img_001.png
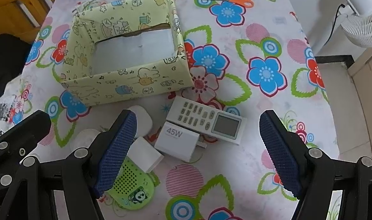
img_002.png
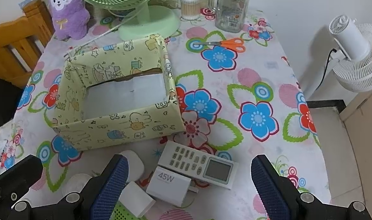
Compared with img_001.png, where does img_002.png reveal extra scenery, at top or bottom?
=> Top.
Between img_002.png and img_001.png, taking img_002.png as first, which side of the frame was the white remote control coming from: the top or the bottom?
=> The bottom.
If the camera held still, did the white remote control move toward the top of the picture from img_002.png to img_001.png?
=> Yes.
